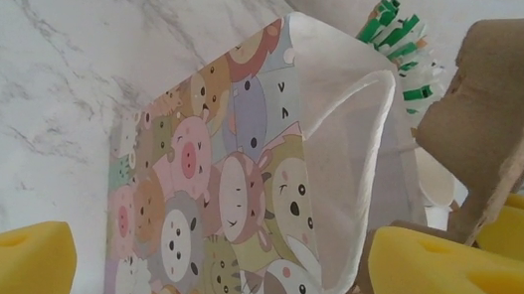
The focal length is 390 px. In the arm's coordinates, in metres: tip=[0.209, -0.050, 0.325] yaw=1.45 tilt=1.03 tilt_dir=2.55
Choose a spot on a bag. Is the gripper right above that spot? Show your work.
Bag: pixel (242, 183)
Going straight down, the gripper lands at: (3, 258)
Offset right in the image ~ 0.090 m
Offset up in the image ~ 0.045 m
Image right, in the arm's axes = (cos(yaw), sin(yaw)) = (cos(1.45), sin(1.45)) = (0.121, 0.993)
Image up, in the arm's axes = (-sin(yaw), cos(yaw)) = (-0.993, 0.121)
Move = offset right * image right + offset up * image up = 0.090 * (0.121, 0.993) + 0.045 * (-0.993, 0.121) = (-0.034, 0.095) m
Goal = tip + move = (0.209, -0.050) + (-0.034, 0.095) = (0.175, 0.045) m
Distance to move = sqrt((-0.034)**2 + 0.095**2) = 0.101 m
Lined up (within 0.02 m)? 0.101 >= 0.02, so no
